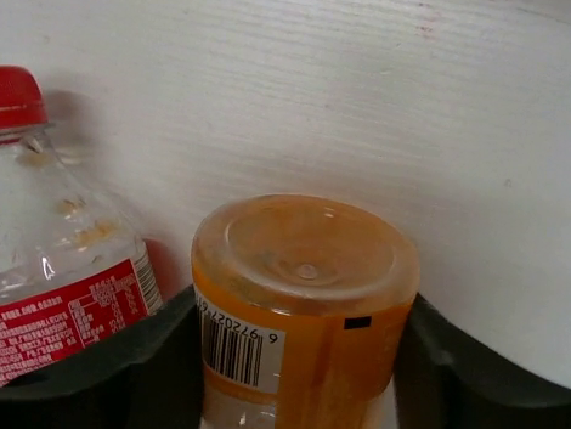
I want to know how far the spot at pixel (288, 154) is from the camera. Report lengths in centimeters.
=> 16.7 centimeters
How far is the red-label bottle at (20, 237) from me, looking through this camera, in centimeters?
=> 13.9 centimeters
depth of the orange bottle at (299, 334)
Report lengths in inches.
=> 4.3 inches
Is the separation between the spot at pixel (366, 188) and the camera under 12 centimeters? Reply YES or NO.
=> NO
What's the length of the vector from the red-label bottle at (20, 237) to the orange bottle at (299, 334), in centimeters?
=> 8.6 centimeters
